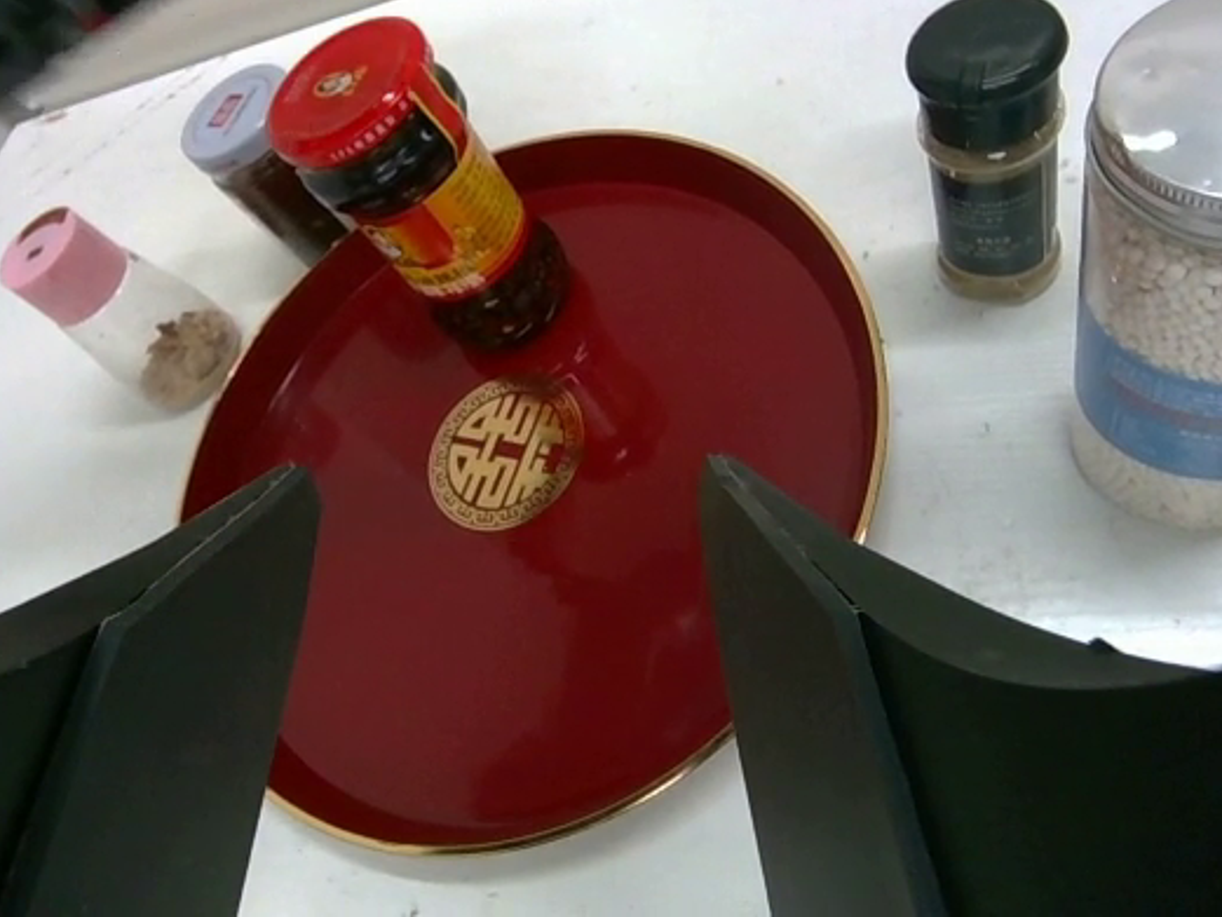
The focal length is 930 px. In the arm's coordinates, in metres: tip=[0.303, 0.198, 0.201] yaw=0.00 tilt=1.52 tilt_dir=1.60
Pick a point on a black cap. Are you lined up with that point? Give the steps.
Black cap: pixel (988, 50)
Going straight down, the gripper lands at: (777, 745)
Gap right in the image ≈ 0.109 m
Gap up in the image ≈ 0.145 m
Image right, in the arm's axes = (cos(yaw), sin(yaw)) = (cos(0.00), sin(0.00)) = (1.000, 0.000)
Image up, in the arm's axes = (-sin(yaw), cos(yaw)) = (0.000, 1.000)
Move = gap right × image right + gap up × image up = 0.109 × (1.000, 0.000) + 0.145 × (0.000, 1.000) = (0.109, 0.145) m
Goal = tip + move = (0.303, 0.198) + (0.109, 0.145) = (0.412, 0.343) m
Distance to move = √(0.109² + 0.145²) = 0.181 m
Lined up (within 0.02 m)? 0.181 ≥ 0.02, so no
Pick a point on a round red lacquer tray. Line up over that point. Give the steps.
Round red lacquer tray: pixel (510, 681)
Going straight down, the gripper lands at: (777, 745)
Gap right in the image ≈ -0.088 m
Gap up in the image ≈ 0.031 m
Image right, in the arm's axes = (cos(yaw), sin(yaw)) = (cos(0.00), sin(0.00)) = (1.000, 0.000)
Image up, in the arm's axes = (-sin(yaw), cos(yaw)) = (0.000, 1.000)
Move = gap right × image right + gap up × image up = -0.088 × (1.000, 0.000) + 0.031 × (0.000, 1.000) = (-0.088, 0.031) m
Goal = tip + move = (0.303, 0.198) + (-0.088, 0.031) = (0.215, 0.229) m
Distance to move = √((-0.088)² + 0.031²) = 0.093 m
Already lined up (within 0.02 m)? 0.093 ≥ 0.02, so no
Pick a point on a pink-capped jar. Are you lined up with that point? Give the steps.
Pink-capped jar: pixel (160, 336)
Going straight down, the gripper lands at: (777, 745)
Gap right in the image ≈ -0.261 m
Gap up in the image ≈ 0.212 m
Image right, in the arm's axes = (cos(yaw), sin(yaw)) = (cos(0.00), sin(0.00)) = (1.000, 0.000)
Image up, in the arm's axes = (-sin(yaw), cos(yaw)) = (0.000, 1.000)
Move = gap right × image right + gap up × image up = -0.261 × (1.000, 0.000) + 0.212 × (0.000, 1.000) = (-0.261, 0.212) m
Goal = tip + move = (0.303, 0.198) + (-0.261, 0.212) = (0.042, 0.410) m
Distance to move = √((-0.261)² + 0.212²) = 0.336 m
Lined up (within 0.02 m)? 0.336 ≥ 0.02, so no
